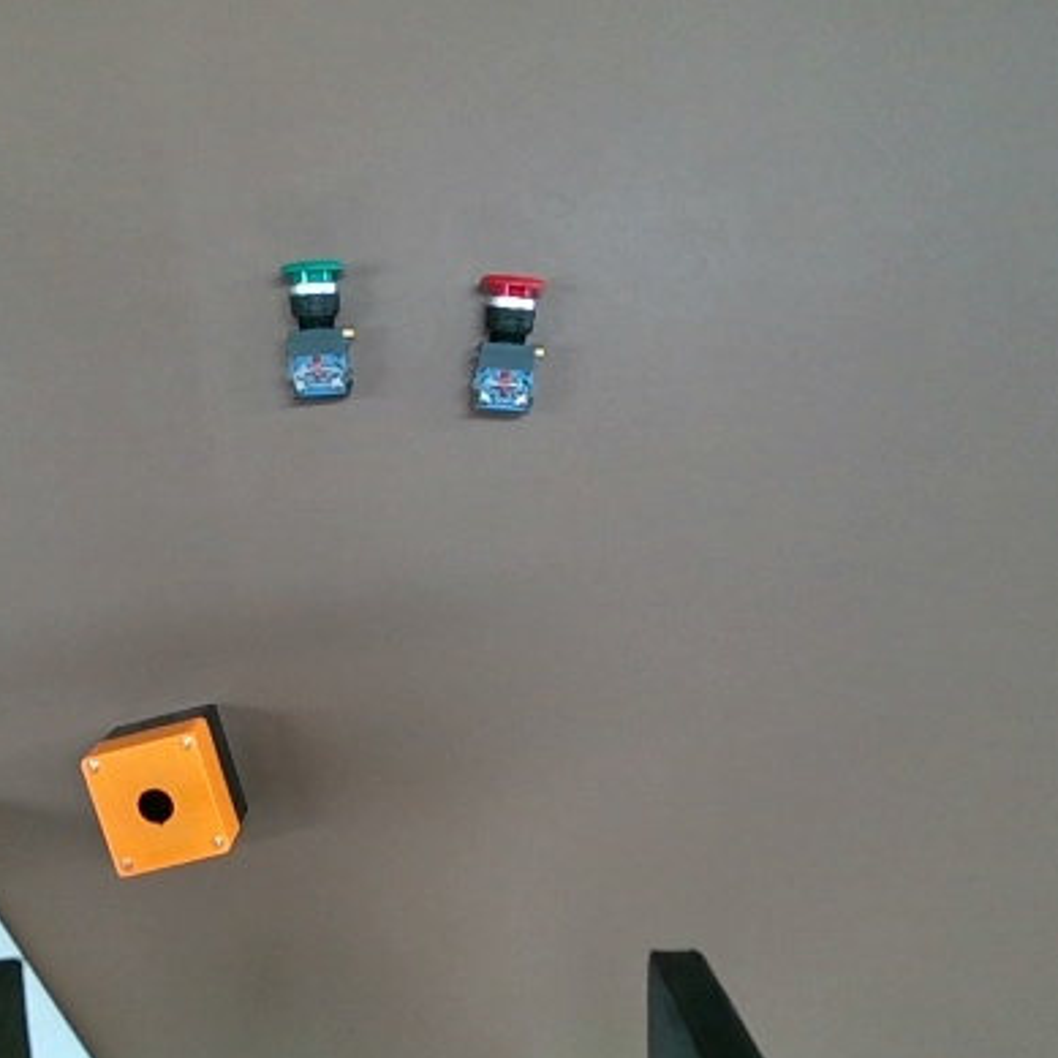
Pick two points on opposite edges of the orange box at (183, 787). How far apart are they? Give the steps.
Actual size ≈ 8.5 cm
Endpoints: (97, 812), (235, 773)
Size in the image = √((235 - 97)² + (812 - 773)²) = 143 px
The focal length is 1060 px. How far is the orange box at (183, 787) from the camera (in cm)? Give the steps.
Depth = focal length · actual size / size in the image = 1060 · 8.5 / 143 = 63.0 cm
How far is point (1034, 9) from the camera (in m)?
0.587
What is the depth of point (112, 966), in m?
0.713
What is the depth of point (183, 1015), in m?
0.718
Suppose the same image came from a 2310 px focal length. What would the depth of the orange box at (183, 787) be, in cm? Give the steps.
Depth = focal length · actual size / size in the image = 2310 · 8.5 / 143 = 137.3 cm
